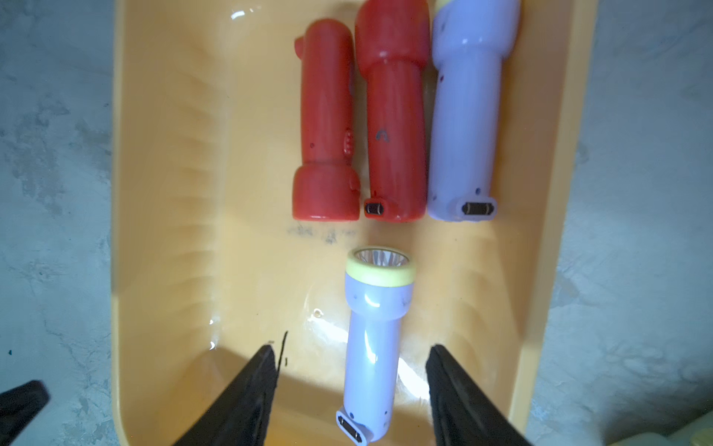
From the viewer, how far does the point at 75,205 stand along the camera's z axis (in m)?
0.29

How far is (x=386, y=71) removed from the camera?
153 millimetres

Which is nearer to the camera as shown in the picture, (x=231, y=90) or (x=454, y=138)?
(x=454, y=138)

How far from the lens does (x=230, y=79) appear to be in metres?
0.22

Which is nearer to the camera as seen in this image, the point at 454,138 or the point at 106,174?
the point at 454,138

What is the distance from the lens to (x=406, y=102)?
15.2 centimetres

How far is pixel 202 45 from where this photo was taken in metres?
0.21

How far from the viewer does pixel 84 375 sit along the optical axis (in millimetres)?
301

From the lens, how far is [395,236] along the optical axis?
19.1 centimetres

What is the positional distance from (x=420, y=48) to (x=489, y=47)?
3.8cm

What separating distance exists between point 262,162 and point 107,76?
8.17 inches

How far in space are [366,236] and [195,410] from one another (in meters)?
0.20

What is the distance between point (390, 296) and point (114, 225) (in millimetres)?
196

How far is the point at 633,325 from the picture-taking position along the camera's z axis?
157mm

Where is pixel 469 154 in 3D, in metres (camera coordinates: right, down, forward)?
(0.065, -0.034, 0.140)

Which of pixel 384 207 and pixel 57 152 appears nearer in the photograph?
pixel 384 207

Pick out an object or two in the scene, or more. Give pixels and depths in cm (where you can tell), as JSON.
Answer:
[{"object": "tray", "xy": [155, 193]}, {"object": "lilac torch", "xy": [374, 339], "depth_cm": 15.6}]

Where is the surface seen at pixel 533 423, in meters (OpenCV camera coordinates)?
(0.127, 0.133, 0.176)
